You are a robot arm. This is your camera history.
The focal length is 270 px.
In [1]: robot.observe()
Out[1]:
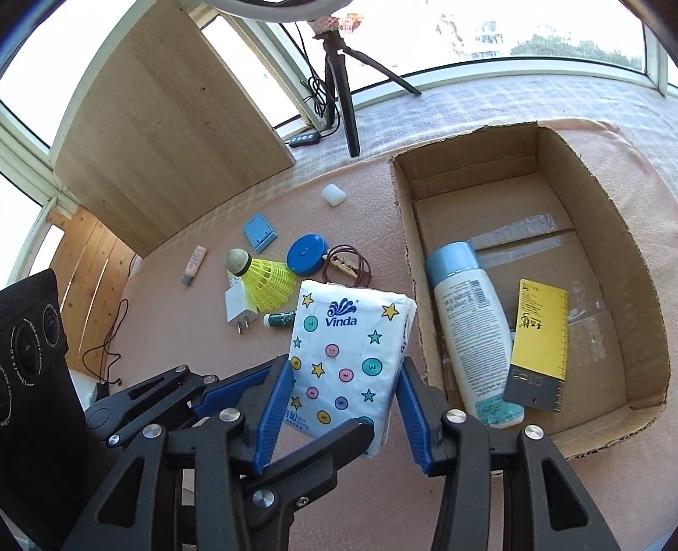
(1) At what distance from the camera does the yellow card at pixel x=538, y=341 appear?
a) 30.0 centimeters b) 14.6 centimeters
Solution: b
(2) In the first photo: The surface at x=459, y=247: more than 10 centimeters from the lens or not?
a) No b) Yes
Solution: b
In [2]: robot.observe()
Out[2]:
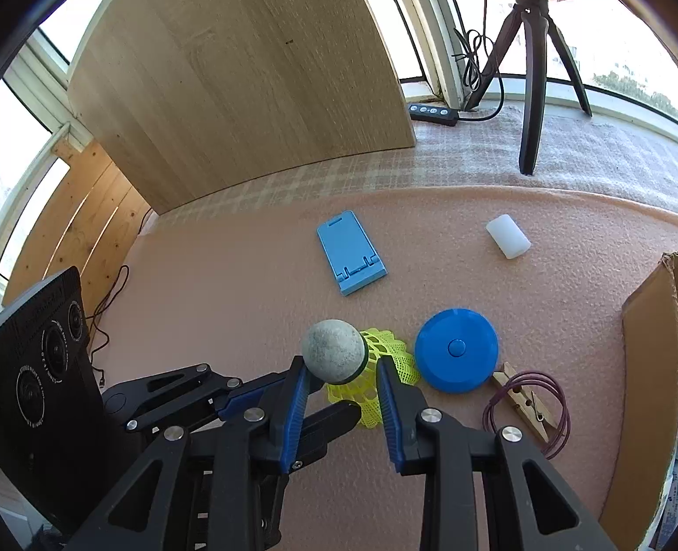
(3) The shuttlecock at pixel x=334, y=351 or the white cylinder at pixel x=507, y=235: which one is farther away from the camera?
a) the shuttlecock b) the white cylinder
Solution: b
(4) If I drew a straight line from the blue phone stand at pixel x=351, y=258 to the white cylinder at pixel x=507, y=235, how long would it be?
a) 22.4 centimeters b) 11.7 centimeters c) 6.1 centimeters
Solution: b
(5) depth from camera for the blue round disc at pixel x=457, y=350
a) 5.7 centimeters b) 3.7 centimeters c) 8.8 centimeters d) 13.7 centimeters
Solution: d
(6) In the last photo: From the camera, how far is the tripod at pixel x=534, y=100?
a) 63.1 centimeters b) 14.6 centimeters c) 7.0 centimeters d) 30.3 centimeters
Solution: b
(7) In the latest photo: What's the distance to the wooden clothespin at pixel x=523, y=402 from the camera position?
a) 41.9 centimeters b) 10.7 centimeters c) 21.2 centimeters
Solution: b
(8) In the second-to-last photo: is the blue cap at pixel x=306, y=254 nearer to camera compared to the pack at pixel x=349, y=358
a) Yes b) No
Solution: b
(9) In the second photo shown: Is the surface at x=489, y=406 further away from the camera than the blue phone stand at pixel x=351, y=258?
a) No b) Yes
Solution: a
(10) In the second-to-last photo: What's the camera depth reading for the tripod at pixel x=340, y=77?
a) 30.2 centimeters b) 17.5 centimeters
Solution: a
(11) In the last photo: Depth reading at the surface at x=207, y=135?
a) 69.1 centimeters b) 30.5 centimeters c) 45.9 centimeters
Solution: b
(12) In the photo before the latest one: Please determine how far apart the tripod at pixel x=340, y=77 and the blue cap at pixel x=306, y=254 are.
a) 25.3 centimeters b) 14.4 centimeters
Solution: a
